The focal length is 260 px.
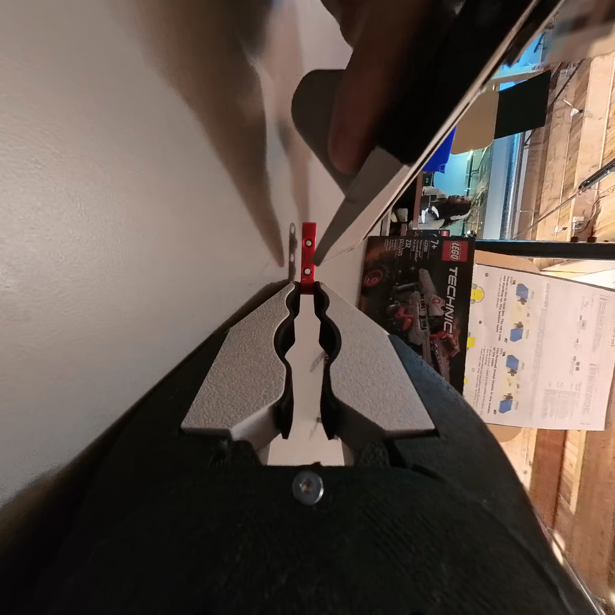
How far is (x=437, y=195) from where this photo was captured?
2.03 metres

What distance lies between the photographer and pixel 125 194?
63 mm

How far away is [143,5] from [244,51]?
44 millimetres

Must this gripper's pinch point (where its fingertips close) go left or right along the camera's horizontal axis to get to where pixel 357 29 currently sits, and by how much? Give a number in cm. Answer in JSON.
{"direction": "right", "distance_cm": 1.9}

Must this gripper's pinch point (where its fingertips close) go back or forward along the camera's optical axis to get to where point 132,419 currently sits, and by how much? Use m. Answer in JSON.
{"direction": "back", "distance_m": 0.087}

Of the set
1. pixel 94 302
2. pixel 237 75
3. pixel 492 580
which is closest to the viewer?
pixel 492 580

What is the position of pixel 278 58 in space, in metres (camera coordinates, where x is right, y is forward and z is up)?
(-0.013, 0.118, 0.114)

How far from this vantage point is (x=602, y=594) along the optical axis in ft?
10.14

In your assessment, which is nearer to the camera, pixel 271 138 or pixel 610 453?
pixel 271 138

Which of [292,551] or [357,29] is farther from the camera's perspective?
[357,29]

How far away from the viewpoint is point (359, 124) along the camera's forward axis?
0.303 feet

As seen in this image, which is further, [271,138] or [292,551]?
[271,138]

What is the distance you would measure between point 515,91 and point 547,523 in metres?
6.08

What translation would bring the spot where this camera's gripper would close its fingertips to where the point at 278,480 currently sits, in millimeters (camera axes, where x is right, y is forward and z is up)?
(-6, -102, -48)

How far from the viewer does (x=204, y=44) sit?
0.262ft

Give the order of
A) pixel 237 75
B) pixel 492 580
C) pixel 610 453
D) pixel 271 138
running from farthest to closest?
1. pixel 610 453
2. pixel 271 138
3. pixel 237 75
4. pixel 492 580

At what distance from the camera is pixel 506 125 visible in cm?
152.1

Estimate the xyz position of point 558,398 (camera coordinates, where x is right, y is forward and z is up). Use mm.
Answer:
(478, 492, -174)

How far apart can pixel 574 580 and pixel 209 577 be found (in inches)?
224.47

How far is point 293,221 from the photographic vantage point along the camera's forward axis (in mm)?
151

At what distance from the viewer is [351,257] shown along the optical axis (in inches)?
11.81

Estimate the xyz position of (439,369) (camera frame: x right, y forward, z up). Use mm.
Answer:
(166, 325, -78)

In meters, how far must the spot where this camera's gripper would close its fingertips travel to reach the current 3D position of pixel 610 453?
5.18

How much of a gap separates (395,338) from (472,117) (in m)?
2.16

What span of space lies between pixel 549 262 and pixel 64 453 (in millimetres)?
5947

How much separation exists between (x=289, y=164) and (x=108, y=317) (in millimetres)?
116

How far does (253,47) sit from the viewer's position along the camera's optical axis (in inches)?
3.98
